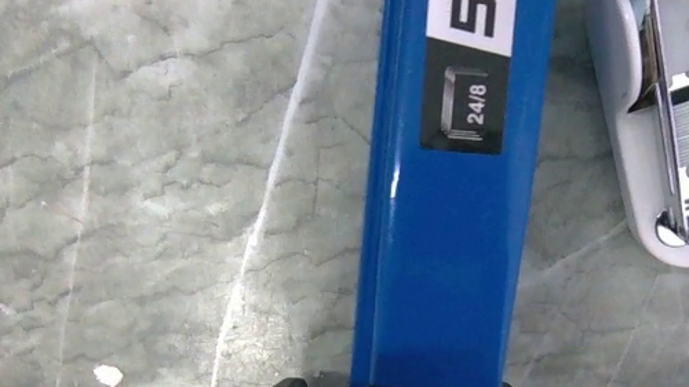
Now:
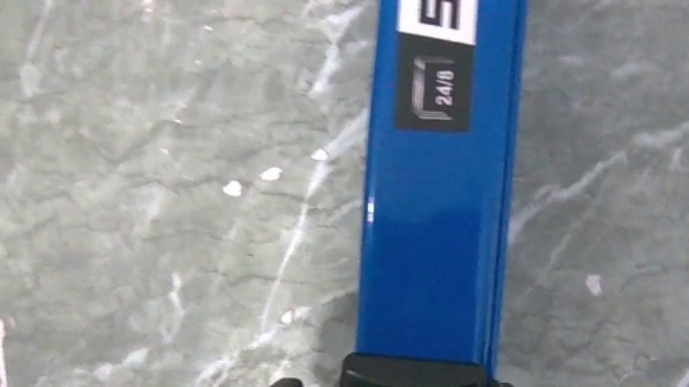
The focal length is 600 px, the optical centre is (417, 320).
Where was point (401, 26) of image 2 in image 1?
moved
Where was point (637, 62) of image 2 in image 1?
out of view
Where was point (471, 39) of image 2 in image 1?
moved
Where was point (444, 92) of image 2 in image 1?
moved
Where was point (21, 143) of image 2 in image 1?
out of view
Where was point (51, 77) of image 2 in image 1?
out of view
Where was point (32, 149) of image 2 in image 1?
out of view
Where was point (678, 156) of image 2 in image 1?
out of view
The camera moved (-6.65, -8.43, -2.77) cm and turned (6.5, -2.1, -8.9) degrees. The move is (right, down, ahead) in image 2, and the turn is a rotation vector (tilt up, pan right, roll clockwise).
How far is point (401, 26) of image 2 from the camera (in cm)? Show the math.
In image 1: it moved, so can't triangulate
Depth by eye ≈ 10.1 cm
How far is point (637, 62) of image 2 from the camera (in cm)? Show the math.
In image 1: out of view, so can't triangulate
Depth by eye ≈ 13.4 cm
